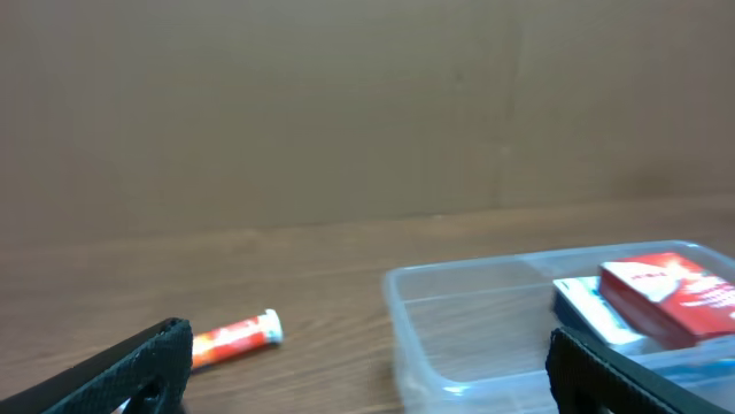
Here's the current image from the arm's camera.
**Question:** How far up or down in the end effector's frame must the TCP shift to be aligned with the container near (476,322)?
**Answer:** Down 189 millimeters.

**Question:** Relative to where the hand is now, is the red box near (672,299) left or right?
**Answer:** Right.

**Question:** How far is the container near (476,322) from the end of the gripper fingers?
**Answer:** 301 millimeters.

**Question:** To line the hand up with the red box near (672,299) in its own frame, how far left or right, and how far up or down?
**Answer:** Right 225 millimeters, down 108 millimeters.

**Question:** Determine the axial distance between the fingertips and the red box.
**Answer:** 146 millimeters.

